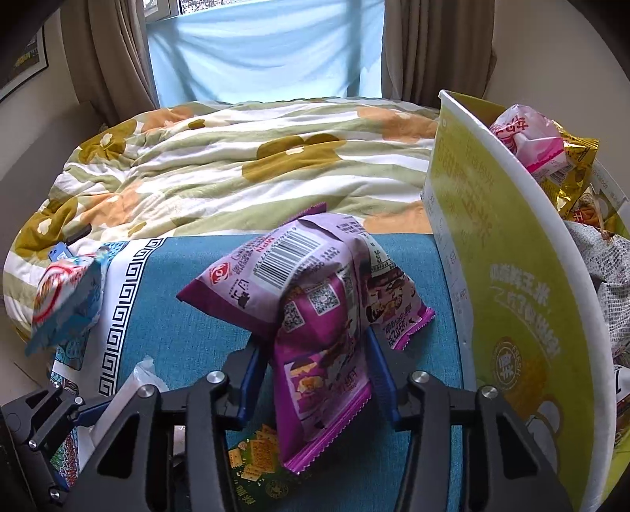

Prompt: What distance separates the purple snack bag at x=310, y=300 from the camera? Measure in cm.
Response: 9.2

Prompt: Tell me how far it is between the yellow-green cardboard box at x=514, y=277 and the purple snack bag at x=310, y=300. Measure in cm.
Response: 9.3

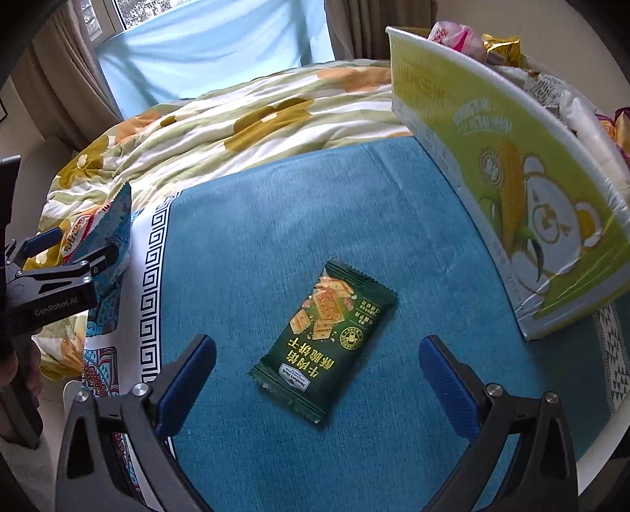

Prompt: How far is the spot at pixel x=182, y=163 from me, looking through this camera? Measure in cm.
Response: 55.7

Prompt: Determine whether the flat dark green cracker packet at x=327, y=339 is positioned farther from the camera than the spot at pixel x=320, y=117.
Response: no

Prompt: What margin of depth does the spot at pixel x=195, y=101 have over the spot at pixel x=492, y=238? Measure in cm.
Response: 53.8

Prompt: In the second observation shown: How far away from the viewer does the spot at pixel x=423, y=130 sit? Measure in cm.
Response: 18.9

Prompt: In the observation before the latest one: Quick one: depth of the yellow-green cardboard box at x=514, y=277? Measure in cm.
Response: 8.2

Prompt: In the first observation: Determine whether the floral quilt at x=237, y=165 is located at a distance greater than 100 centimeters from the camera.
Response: no

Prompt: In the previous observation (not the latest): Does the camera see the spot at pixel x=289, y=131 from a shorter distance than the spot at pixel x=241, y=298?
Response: no

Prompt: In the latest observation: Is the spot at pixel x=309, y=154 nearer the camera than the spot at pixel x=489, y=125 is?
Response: no

